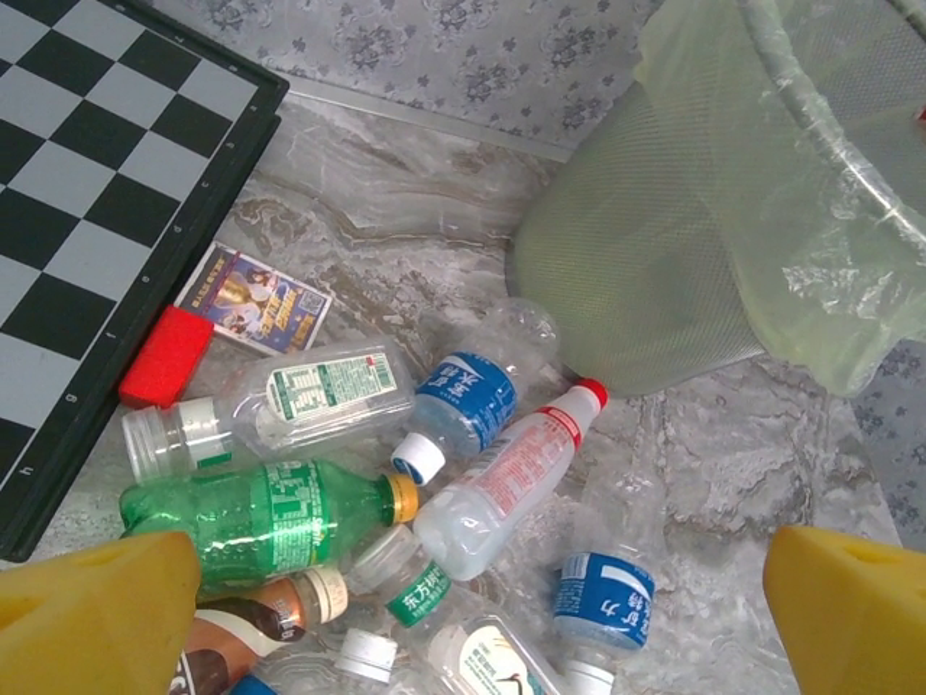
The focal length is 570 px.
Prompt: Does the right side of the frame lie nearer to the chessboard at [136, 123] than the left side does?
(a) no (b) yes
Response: (a) no

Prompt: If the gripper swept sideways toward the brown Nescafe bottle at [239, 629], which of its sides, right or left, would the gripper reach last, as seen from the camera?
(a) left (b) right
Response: (a) left

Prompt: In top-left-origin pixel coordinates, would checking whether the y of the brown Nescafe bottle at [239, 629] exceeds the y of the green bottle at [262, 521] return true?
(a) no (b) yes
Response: (b) yes

